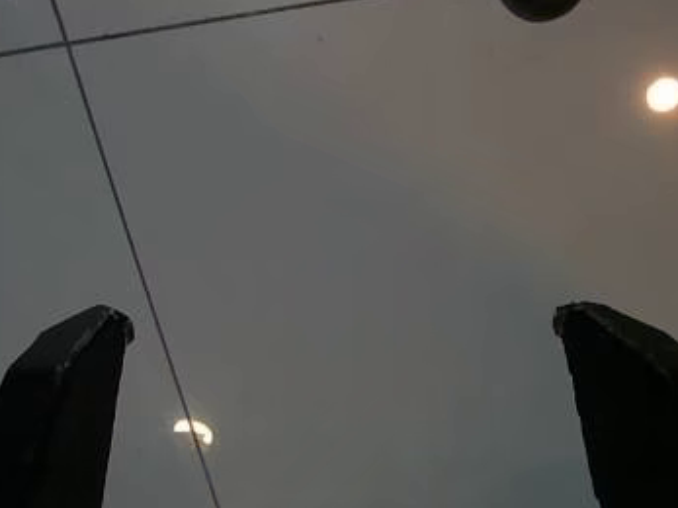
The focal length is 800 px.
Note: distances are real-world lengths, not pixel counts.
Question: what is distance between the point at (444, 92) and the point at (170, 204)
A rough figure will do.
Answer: ~25 cm

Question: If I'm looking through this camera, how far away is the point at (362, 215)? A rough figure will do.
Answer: ~68 cm

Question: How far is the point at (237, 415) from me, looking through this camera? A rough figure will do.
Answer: ~82 cm

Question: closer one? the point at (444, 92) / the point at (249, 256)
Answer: The point at (444, 92)

